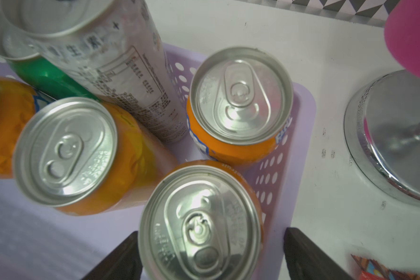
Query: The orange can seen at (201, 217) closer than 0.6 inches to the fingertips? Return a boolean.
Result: False
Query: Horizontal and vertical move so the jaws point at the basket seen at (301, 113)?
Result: Right by 2.8 inches and up by 2.1 inches.
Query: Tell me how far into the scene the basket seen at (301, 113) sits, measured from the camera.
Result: 4.9 inches.
